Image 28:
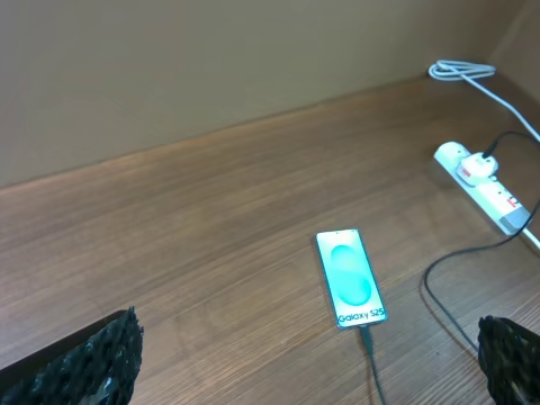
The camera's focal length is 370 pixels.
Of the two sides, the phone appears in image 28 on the right.
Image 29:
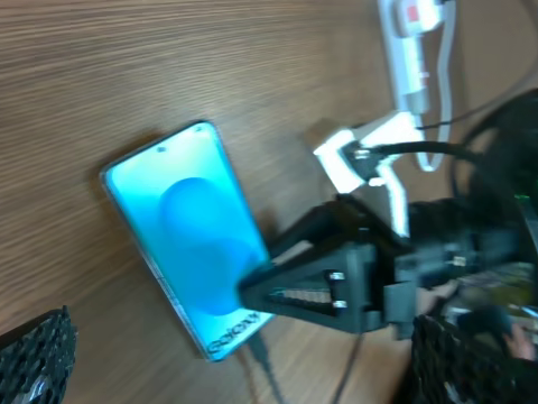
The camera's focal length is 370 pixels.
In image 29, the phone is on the left.
